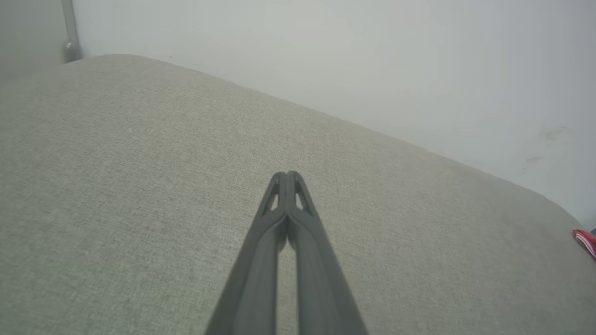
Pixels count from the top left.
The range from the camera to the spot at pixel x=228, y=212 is 21.8 centimeters.
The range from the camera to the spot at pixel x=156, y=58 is 65.8 centimeters.
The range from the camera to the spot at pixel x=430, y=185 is 36.8 centimeters.
